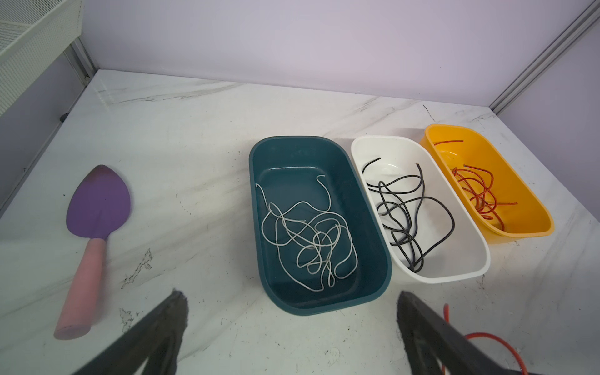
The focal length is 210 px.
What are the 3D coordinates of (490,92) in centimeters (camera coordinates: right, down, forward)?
(64.4, -28.4, 69.1)

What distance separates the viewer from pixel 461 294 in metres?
0.325

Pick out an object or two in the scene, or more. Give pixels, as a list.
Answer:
- teal tub (325,303)

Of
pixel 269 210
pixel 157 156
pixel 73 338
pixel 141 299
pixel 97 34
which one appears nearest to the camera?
pixel 73 338

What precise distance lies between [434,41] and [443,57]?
0.199ft

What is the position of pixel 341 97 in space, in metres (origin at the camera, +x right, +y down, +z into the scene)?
(0.126, -0.220, 0.570)

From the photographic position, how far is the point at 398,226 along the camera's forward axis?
0.370m

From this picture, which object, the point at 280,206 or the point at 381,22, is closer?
the point at 280,206

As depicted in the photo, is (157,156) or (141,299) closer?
(141,299)

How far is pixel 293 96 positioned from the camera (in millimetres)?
532

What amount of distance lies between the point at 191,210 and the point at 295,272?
17.7 cm

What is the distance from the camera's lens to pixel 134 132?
38.0 cm

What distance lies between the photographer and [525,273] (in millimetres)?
367

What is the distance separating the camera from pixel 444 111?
24.95 inches

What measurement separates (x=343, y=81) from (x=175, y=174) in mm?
483

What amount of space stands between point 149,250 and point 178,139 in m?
0.197

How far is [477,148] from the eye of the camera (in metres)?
0.476

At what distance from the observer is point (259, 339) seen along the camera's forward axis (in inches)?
9.75
